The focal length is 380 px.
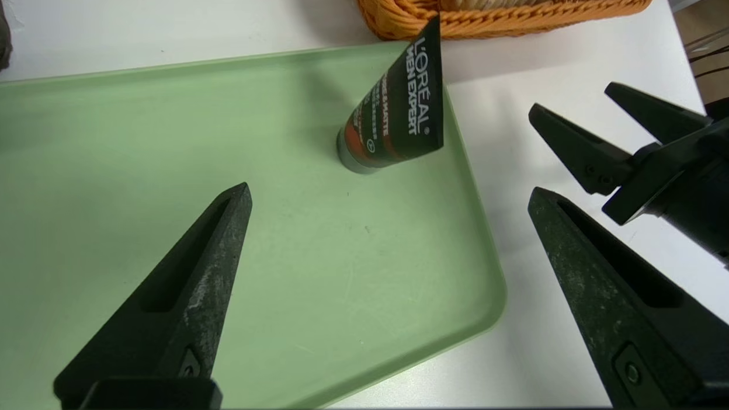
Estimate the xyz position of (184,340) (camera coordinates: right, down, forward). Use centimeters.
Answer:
(-3.5, 2.7, 7.3)

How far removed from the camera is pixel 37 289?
0.231m

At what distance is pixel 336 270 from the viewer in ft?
0.985

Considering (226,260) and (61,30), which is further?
(61,30)

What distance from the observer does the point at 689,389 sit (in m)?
0.063

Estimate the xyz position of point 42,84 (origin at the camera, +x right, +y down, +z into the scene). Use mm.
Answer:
(-213, -80, 245)

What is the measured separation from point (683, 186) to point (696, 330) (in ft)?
0.615

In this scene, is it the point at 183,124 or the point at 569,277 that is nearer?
the point at 569,277

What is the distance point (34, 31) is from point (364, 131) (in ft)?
0.779

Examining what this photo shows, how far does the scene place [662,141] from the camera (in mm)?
290

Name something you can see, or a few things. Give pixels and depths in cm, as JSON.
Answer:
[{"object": "tube", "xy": [395, 121], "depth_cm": 23.3}]

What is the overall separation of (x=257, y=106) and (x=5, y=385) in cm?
24.0

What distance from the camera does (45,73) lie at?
0.254m

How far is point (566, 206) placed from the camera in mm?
108

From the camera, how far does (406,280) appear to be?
0.320m

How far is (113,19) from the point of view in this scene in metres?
0.274

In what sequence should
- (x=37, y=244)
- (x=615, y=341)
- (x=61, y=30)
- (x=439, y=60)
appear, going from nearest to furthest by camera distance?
(x=615, y=341)
(x=439, y=60)
(x=37, y=244)
(x=61, y=30)

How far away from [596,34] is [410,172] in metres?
0.334
